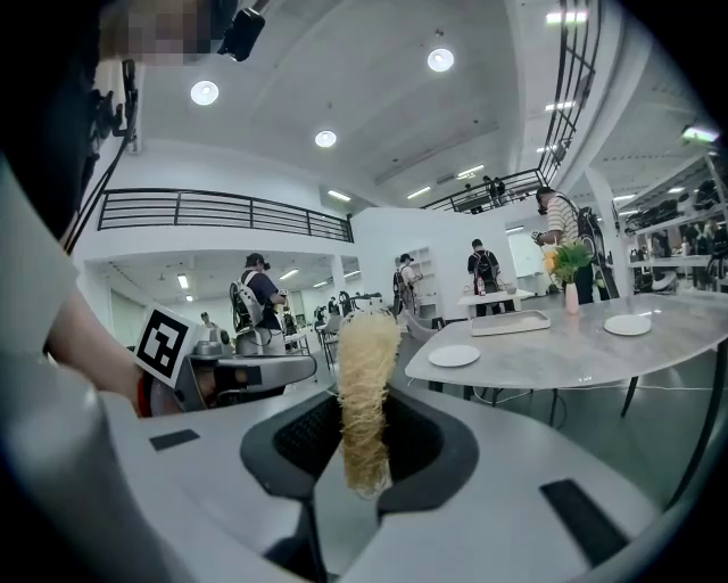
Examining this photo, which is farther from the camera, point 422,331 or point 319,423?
point 422,331

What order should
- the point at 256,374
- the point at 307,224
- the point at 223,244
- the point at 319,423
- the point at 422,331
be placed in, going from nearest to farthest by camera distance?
the point at 319,423 → the point at 256,374 → the point at 422,331 → the point at 223,244 → the point at 307,224

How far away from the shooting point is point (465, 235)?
3446 mm

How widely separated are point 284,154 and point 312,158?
0.88m

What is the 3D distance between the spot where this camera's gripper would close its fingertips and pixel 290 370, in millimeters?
96

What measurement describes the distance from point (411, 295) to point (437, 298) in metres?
0.65

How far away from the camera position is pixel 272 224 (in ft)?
11.38

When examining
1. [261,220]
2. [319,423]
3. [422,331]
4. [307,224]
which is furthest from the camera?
[307,224]

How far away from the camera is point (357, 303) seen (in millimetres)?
3832

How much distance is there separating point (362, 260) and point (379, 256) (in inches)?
22.46

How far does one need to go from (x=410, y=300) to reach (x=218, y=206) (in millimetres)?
4476

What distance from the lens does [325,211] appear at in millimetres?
4793

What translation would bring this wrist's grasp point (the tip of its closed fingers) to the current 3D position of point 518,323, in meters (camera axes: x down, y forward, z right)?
(0.070, 0.472, 0.658)

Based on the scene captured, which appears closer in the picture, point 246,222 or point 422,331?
point 422,331

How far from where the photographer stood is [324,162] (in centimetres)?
460.2

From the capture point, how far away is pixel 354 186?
18.004 feet

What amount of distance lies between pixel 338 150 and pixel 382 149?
151.5 centimetres

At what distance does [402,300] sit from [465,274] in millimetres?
1538

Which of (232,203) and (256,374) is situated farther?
(232,203)

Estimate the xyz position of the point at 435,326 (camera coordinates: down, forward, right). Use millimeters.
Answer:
(329, 1710, 745)

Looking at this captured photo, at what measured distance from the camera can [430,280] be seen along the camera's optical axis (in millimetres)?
3851

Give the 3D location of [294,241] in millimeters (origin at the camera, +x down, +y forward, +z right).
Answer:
(-1217, 3707, -1606)

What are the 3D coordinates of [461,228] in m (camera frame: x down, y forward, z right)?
(-1.522, 3.486, 2.225)

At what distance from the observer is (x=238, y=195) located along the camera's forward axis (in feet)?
9.42

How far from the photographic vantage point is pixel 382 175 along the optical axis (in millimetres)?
6149

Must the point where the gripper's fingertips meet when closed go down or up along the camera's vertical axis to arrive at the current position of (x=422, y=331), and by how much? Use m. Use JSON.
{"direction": "down", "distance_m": 0.252}

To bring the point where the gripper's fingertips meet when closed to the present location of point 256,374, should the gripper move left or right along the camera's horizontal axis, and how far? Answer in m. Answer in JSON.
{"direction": "left", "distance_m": 0.098}
